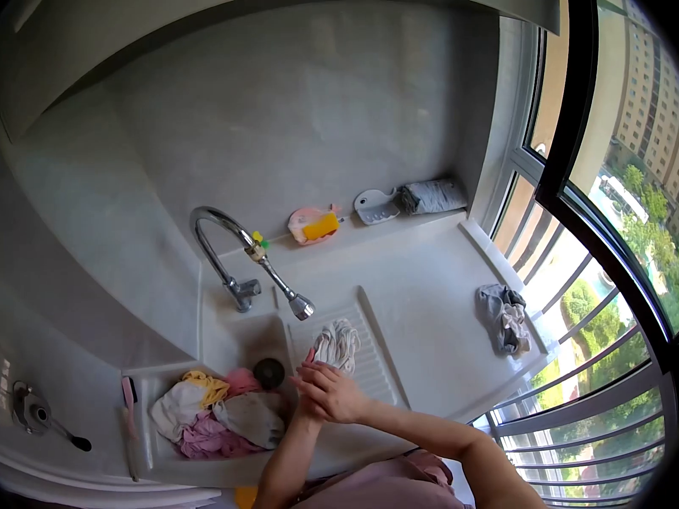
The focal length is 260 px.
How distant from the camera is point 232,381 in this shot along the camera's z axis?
65.3 centimetres

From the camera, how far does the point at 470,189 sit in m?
0.754

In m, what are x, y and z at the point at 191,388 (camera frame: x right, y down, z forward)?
(-0.377, 0.352, 0.535)

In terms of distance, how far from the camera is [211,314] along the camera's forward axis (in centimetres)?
68.5

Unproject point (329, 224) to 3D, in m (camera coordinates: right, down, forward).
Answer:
(-0.029, -0.088, 0.774)

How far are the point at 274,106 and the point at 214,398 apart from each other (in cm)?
86.8

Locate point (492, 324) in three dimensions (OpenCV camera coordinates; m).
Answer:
(0.401, 0.182, 0.580)

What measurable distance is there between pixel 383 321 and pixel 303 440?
36.3cm

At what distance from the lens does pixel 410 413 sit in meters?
0.382

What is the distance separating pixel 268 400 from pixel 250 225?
0.510 meters

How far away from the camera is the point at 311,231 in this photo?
77.0 centimetres

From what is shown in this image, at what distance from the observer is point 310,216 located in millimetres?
775

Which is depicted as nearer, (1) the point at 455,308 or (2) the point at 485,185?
(1) the point at 455,308

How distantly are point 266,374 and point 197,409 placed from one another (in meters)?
0.299

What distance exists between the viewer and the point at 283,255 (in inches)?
29.82

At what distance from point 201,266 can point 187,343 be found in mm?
295

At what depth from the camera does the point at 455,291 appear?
0.677 m

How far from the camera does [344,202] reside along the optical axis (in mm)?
795

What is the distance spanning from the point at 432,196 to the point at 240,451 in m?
0.923

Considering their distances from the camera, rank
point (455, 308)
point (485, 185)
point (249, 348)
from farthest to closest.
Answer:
point (249, 348)
point (485, 185)
point (455, 308)

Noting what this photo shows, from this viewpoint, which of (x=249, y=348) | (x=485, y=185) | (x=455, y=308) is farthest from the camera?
(x=249, y=348)
